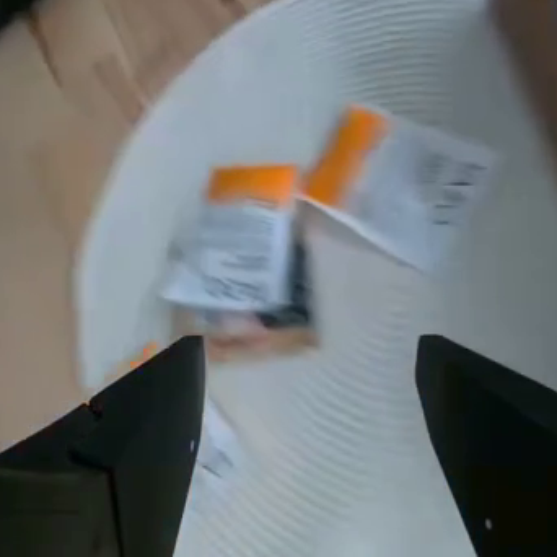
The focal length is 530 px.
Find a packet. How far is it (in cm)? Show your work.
Position in the image: (246, 254)
Edge pixels: (228, 312), (233, 167)
Apparent size = √((233 - 228)² + (312 - 167)²) = 145 px
Real size ≈ 8.2 cm
Depth = focal length × real size / apparent size = 530 × 8.2 / 145 = 30.0 cm
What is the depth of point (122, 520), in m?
0.061
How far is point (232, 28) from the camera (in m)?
0.323
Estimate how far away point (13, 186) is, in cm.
35.0
